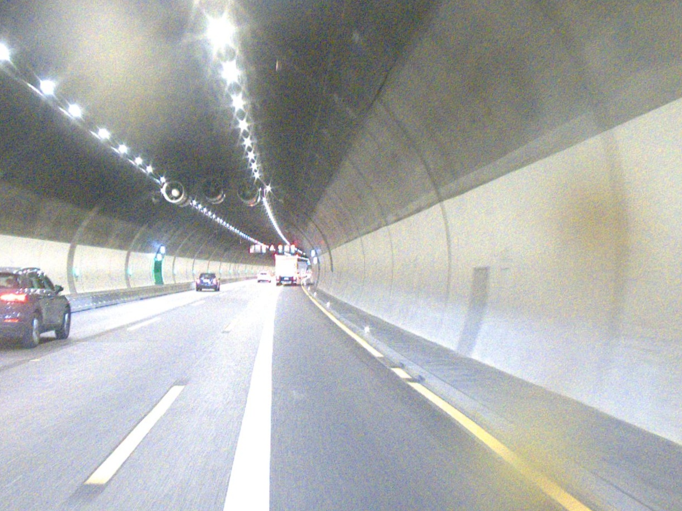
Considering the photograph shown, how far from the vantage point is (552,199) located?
12635 mm

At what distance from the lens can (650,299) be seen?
31.0 feet

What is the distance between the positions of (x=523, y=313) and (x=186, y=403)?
5660mm

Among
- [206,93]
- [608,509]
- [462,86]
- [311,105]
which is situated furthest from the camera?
[206,93]

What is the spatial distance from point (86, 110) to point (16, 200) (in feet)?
21.0

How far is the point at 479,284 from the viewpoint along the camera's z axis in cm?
1721

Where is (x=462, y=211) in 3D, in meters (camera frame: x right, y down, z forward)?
(2.45, -0.84, 18.36)

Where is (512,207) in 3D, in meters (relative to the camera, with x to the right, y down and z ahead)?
(2.76, -0.74, 14.73)

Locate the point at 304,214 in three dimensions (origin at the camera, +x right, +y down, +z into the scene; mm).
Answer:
(-2742, -2895, 68110)

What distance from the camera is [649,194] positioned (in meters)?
9.52

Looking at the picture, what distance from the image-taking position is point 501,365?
14.4 m

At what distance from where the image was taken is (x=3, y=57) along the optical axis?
1004 inches

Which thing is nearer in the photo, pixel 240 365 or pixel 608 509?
pixel 608 509

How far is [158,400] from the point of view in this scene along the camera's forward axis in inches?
429

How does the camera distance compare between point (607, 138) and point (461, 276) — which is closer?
point (607, 138)

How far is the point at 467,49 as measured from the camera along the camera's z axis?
13.3 meters

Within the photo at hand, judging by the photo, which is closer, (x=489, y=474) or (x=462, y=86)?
(x=489, y=474)

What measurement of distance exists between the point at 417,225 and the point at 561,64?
528 inches

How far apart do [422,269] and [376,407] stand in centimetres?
1335

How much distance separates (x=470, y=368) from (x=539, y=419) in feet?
16.2

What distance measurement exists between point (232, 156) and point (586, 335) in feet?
143

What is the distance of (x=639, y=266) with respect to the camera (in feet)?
32.1

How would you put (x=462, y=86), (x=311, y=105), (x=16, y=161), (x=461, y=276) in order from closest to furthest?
(x=462, y=86)
(x=461, y=276)
(x=311, y=105)
(x=16, y=161)
